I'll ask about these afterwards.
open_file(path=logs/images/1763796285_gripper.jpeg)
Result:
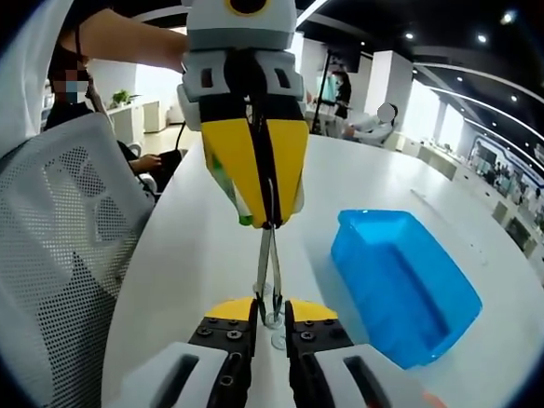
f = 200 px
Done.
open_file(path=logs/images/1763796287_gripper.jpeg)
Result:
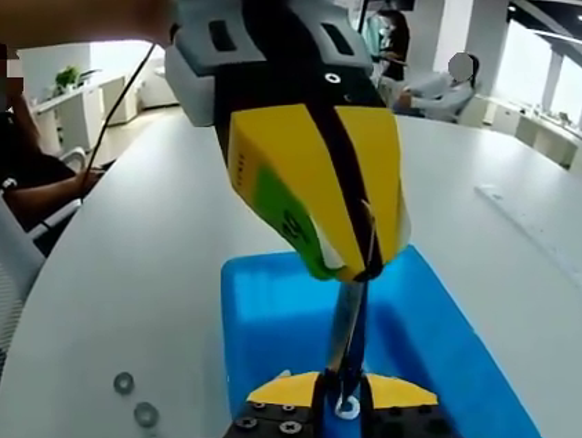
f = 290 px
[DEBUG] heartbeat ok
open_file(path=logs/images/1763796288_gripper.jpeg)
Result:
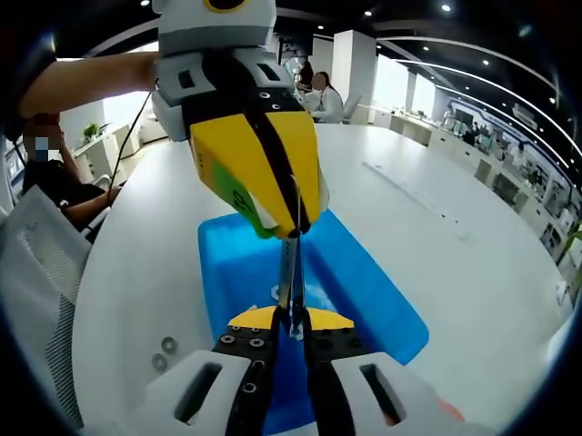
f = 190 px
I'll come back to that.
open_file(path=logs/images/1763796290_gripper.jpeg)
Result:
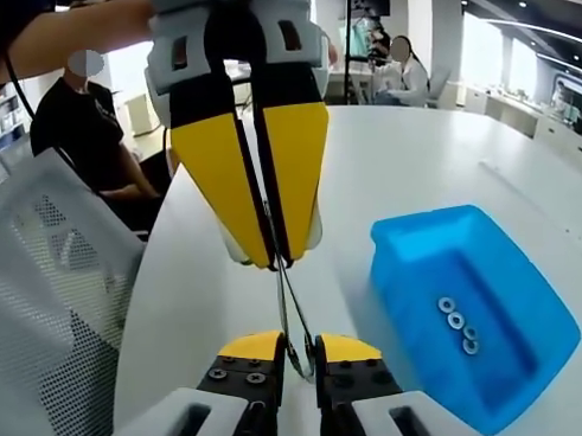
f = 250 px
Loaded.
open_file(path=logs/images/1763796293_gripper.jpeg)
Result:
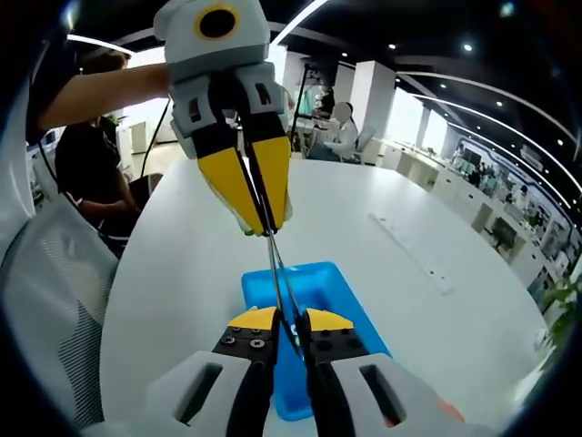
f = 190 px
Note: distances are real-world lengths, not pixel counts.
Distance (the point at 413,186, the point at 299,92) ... 1.421 m
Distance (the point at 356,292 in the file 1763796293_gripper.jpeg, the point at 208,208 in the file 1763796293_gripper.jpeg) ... 0.343 m
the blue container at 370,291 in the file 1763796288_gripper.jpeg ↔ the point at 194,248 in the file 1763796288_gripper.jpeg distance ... 0.190 m
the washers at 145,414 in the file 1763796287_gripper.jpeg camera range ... 0.127 m
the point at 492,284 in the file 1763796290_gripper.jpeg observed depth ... 0.168 m
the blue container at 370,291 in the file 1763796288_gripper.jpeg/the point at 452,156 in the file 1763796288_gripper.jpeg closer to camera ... the blue container at 370,291 in the file 1763796288_gripper.jpeg
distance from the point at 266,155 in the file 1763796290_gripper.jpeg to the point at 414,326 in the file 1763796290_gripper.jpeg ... 0.140 m
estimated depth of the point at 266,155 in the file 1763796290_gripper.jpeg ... 0.074 m
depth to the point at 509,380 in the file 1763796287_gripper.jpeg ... 0.135 m
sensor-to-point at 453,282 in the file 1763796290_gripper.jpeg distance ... 0.187 m
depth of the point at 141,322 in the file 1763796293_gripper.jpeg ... 0.165 m
